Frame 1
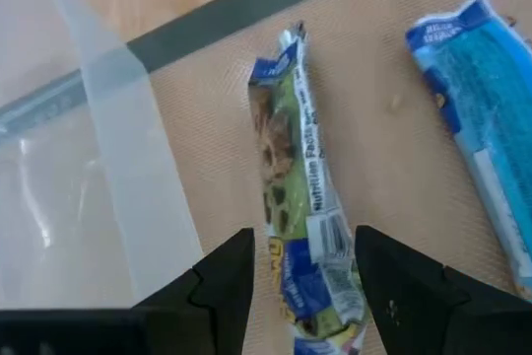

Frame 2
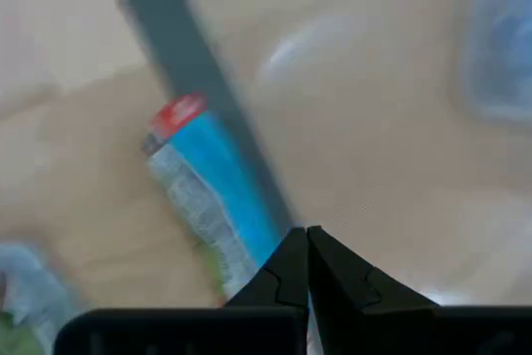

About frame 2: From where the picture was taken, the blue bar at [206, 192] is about 126 millimetres away.
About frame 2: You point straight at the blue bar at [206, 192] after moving 37 millimetres to the left and 8 millimetres up.
